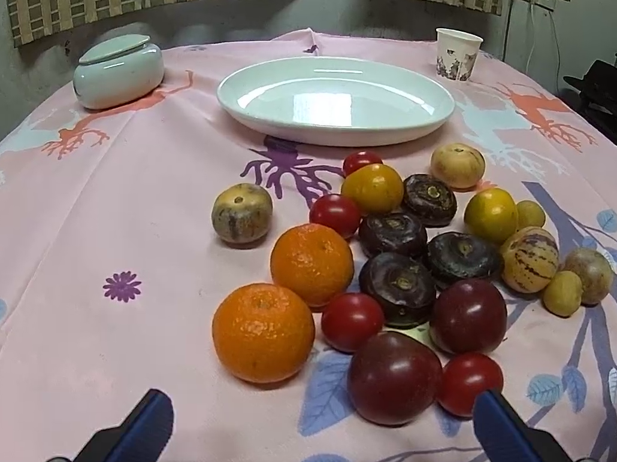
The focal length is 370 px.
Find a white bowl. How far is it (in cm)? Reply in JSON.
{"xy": [120, 69], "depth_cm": 36.6}
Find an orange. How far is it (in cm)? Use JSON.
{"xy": [263, 328], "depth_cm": 14.9}
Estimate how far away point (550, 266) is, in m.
0.188
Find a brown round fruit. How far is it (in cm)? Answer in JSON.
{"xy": [393, 374], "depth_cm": 13.9}
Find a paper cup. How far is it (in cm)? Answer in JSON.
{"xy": [459, 47], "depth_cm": 42.4}
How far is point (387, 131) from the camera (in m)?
0.281
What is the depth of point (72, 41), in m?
0.774
